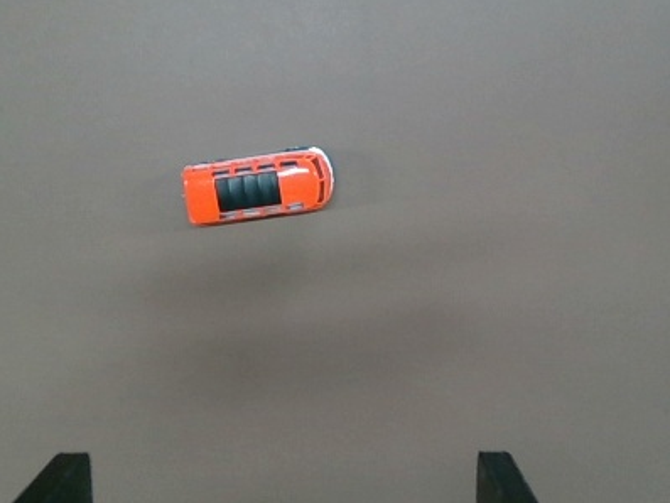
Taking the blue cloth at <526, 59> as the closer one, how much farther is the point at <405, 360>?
not in this picture
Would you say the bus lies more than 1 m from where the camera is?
no
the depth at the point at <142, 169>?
0.560 m
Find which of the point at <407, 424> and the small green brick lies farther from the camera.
not in view
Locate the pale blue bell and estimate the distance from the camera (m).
not in view
